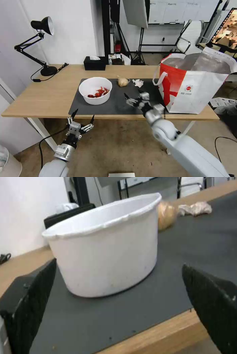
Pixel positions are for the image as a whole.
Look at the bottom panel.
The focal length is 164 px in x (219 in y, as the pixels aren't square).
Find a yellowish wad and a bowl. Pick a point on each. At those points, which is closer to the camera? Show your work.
Yellowish wad: at (166, 215), depth ~ 45.6 cm
Bowl: at (106, 244), depth ~ 23.3 cm
Comparison: 23.3 < 45.6
Closer: bowl
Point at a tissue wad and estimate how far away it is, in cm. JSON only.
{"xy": [195, 209], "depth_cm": 50.1}
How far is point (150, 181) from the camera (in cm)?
303.1
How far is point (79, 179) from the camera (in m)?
0.87
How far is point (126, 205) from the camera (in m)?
0.40
